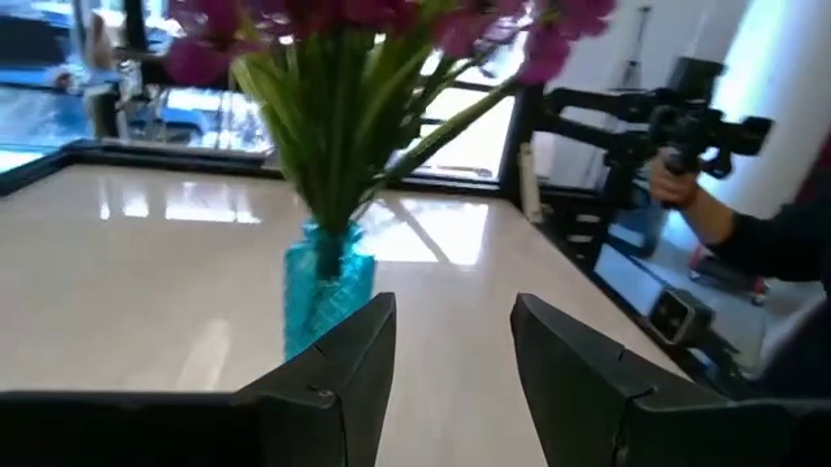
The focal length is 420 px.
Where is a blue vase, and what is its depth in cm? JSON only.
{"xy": [330, 273], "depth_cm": 24.0}
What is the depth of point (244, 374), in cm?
31.7
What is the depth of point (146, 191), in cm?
59.6
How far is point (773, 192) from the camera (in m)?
2.68
